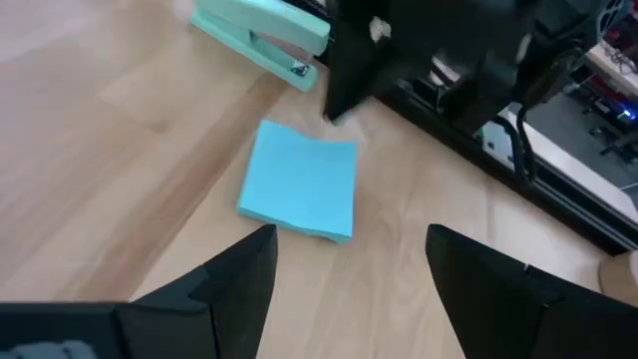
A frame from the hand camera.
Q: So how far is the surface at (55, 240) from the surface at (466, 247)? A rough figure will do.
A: approx 177 mm
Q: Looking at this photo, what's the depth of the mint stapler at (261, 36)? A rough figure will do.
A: About 280 mm.
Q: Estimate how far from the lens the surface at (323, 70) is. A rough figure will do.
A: Roughly 320 mm.
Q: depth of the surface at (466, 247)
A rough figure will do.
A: The camera is 85 mm from the surface at (466, 247).
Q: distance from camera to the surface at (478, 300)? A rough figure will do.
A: Estimated at 77 mm.
